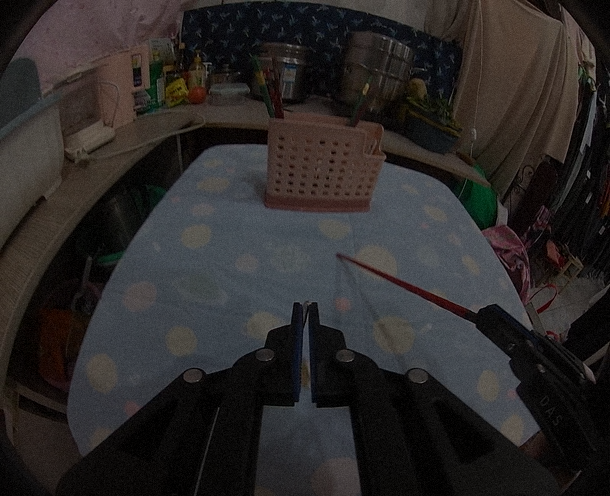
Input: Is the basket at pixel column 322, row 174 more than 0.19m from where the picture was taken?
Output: yes
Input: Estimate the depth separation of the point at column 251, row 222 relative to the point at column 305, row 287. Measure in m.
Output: approx. 0.066m
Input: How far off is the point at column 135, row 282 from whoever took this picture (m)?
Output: approx. 0.237m
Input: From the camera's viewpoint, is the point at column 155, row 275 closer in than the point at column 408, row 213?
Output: yes
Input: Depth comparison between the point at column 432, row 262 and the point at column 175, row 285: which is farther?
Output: the point at column 432, row 262
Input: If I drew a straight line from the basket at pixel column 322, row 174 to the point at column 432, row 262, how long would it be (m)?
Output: approx. 0.223m
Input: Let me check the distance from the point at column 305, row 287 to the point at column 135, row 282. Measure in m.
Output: approx. 0.219m
